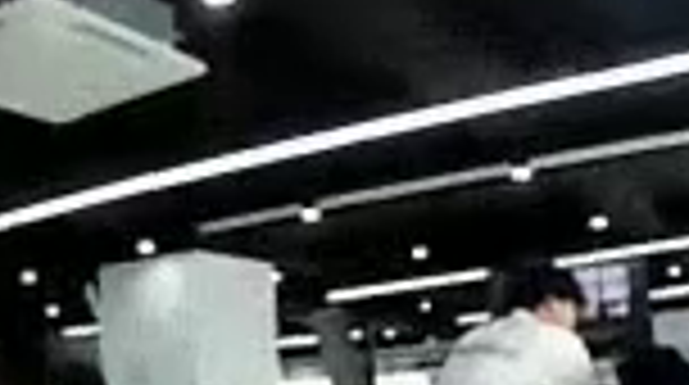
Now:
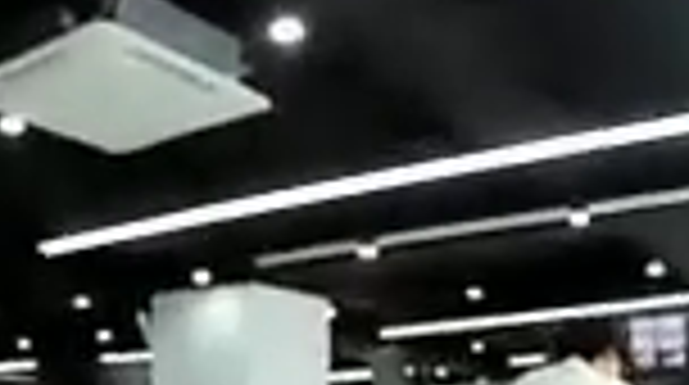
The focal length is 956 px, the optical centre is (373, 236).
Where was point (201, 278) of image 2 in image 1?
[146, 248]
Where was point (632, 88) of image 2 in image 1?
[570, 42]
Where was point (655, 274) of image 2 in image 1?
[597, 227]
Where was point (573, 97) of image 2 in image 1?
[511, 52]
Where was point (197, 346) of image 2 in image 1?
[144, 317]
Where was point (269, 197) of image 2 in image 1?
[210, 162]
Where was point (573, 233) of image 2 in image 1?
[515, 189]
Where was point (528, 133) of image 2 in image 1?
[466, 90]
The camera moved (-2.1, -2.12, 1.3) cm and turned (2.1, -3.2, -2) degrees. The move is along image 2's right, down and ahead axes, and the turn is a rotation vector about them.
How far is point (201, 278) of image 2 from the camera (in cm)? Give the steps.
Same point in image 1: (146, 248)
Lens distortion: small
With the camera's turn undone = (146, 248) rotated by (-2.1, 3.2, 2) degrees = (201, 276)
Disparity in y = 276 - 278 = -2 px, too small to triangulate
Estimated depth ≈ 565.0 cm
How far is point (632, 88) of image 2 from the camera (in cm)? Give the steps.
Same point in image 1: (570, 42)
Lens distortion: too large to triangulate
Estimated depth ≈ 438.4 cm
